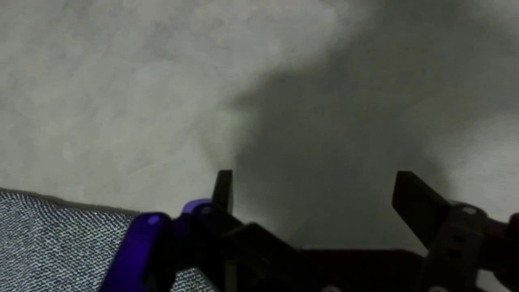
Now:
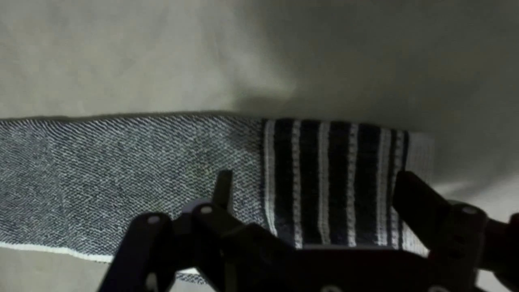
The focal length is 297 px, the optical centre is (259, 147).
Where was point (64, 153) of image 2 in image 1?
[47, 240]
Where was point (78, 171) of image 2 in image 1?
[55, 263]
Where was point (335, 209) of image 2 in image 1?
out of view
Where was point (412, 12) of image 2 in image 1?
hidden
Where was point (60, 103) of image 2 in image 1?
[60, 185]
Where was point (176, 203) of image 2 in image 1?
out of view
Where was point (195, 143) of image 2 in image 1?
hidden
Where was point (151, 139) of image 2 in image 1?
hidden
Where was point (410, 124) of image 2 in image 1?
hidden
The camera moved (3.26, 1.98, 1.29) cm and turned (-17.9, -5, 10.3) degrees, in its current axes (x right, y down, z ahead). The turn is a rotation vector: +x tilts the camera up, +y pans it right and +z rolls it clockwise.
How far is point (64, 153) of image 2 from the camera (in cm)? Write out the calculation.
Same point in image 1: (47, 240)
Lens distortion: small
Corrected for the turn = (47, 240) rotated by (17.9, 5, -10.3) degrees = (105, 172)
Parallax in x = 105 - 64 = 41 px
Pixels from centre = 105 - 259 = -154 px
Depth = (focal length * move right - pixels from centre * move ahead) / parallax = (297 * 3.26 - (-154) * 1.29) / 41 = (968.22 - (-198.66)) / 41 = 1166.88 / 41 = 28.5 cm
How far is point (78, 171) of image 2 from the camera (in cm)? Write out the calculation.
Same point in image 1: (55, 263)
Lens distortion: small
Corrected for the turn = (55, 263) rotated by (17.9, 5, -10.3) degrees = (118, 190)
Parallax in x = 118 - 78 = 40 px
Pixels from centre = 118 - 259 = -141 px
Depth = (focal length * move right - pixels from centre * move ahead) / parallax = (297 * 3.26 - (-141) * 1.29) / 40 = (968.22 - (-181.89)) / 40 = 1150.11 / 40 = 28.8 cm
